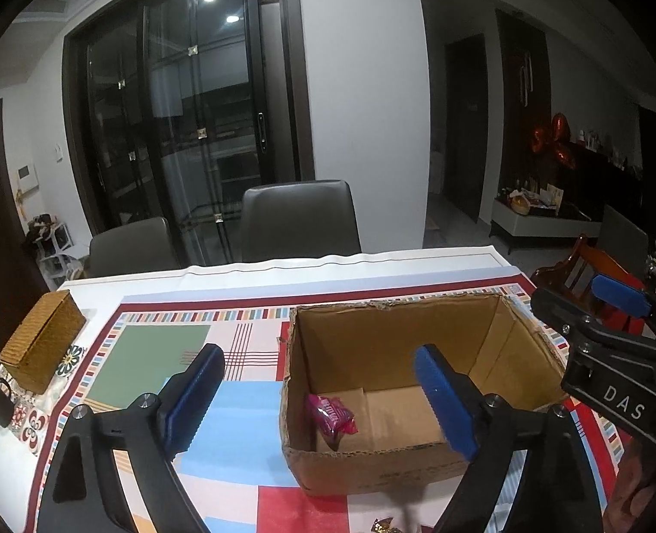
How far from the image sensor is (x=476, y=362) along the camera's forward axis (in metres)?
0.288

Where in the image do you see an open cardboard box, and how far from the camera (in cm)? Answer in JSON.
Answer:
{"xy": [409, 460], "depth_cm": 13.1}

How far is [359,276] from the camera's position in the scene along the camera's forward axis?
540mm

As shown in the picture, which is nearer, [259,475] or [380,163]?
[259,475]

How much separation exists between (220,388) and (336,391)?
163mm

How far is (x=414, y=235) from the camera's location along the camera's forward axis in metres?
1.416

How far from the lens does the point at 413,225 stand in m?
1.382

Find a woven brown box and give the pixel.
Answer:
[43,341]

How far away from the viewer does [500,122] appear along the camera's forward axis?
5.706ft

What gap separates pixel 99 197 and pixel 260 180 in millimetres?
1179

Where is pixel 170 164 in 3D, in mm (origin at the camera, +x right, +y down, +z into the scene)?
(-884, -586, 1236)

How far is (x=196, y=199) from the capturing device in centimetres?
136.9

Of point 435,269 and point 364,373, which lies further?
point 435,269

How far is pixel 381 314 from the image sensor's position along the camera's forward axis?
0.248 metres

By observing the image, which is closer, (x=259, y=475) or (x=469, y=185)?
(x=259, y=475)

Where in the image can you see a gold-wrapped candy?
[385,528]

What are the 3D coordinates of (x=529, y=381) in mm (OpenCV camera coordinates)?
(196, 109, 183)

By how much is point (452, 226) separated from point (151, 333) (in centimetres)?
260.8

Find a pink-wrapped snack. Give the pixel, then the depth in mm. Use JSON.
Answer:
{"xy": [329, 417], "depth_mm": 237}

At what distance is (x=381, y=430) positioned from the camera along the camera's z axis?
0.855 ft

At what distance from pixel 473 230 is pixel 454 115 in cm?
149.0
